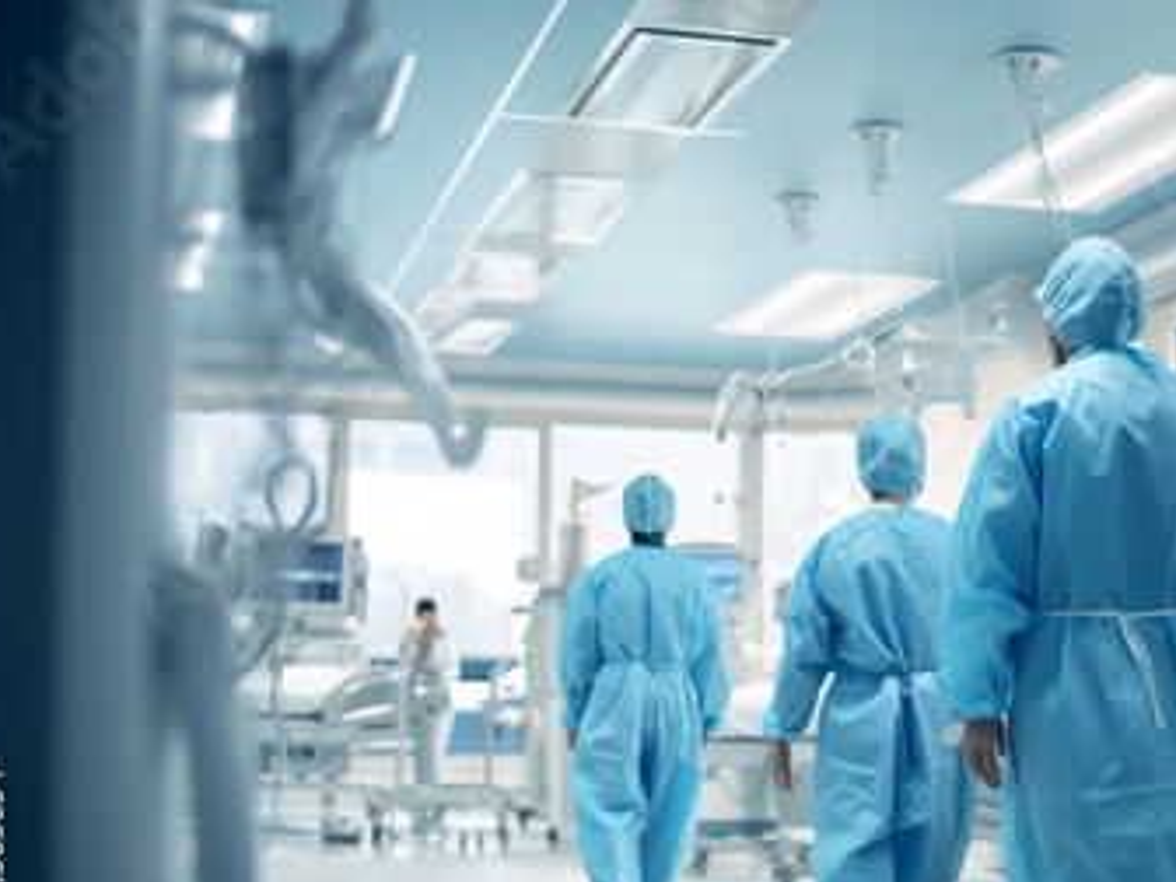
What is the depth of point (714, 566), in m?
8.05
